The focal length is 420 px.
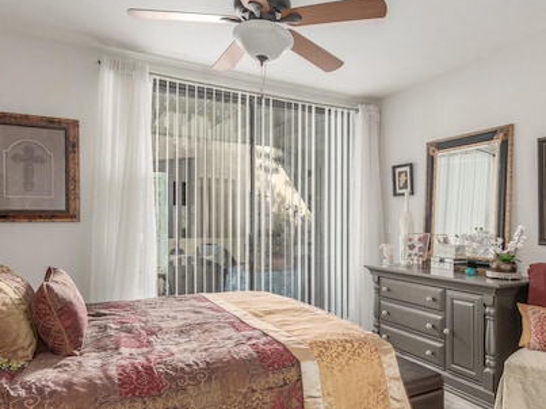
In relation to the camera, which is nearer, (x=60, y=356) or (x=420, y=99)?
(x=60, y=356)

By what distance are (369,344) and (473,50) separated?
105 inches

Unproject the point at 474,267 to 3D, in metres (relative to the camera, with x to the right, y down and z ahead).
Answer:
(1.71, 0.54, 3.40)

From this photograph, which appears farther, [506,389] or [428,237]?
[428,237]

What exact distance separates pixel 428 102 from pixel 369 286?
204cm

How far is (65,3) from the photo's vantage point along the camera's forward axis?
2896mm

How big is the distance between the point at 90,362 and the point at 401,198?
11.5 feet

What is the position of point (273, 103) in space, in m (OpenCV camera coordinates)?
(0.02, -1.01, 4.29)

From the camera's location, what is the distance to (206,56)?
3.69m

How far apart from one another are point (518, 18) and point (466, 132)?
1.05 metres

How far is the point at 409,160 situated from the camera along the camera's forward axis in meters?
4.30

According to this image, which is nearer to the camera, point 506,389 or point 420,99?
point 506,389

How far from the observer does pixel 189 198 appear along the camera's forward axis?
382 cm

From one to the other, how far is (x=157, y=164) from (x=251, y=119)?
1006mm

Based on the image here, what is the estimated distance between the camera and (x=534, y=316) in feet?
8.02

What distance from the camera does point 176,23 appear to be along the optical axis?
3.10 meters

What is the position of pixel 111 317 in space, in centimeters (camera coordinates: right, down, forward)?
(-90, 64, 246)

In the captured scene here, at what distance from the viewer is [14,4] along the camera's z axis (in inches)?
116

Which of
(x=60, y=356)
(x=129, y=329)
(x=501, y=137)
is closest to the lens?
(x=60, y=356)

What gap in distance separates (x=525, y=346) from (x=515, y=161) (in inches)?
57.3

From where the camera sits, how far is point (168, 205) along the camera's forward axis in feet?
12.3

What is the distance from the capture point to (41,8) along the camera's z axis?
9.78ft

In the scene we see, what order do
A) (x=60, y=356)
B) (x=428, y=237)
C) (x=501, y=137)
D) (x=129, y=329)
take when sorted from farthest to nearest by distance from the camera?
(x=428, y=237) > (x=501, y=137) > (x=129, y=329) > (x=60, y=356)
